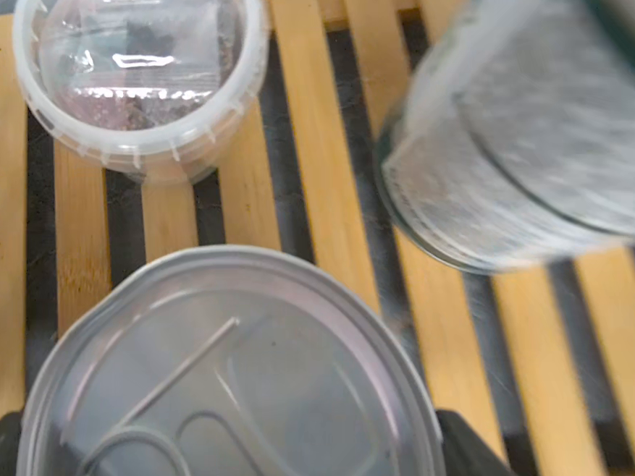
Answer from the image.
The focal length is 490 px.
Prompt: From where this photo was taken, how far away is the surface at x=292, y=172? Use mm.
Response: ~199 millimetres

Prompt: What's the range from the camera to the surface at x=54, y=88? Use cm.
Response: ~11.3 centimetres

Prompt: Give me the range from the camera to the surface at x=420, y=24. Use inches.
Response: ~8.5 inches

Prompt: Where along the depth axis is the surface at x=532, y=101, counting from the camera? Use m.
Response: ~0.098 metres

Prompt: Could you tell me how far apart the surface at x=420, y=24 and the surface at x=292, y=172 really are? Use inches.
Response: ~3.4 inches

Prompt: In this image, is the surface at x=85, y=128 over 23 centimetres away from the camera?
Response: no

